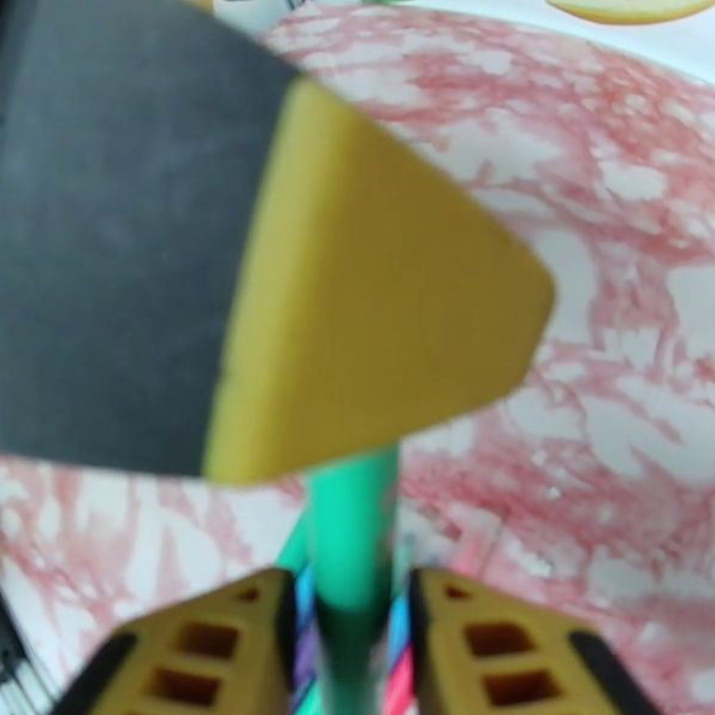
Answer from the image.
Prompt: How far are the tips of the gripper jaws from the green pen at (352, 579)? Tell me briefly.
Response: The green pen at (352, 579) sits 16 mm from the gripper's fingertips.

